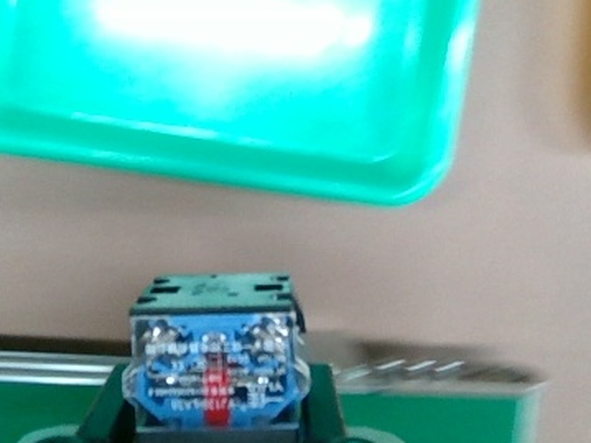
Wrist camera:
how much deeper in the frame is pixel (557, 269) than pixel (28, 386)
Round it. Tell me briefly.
About 10 cm further away.

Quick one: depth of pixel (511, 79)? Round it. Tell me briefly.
About 35 cm from the camera.

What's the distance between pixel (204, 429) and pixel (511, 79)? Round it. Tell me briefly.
Approximately 29 cm.

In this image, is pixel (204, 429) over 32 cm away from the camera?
no

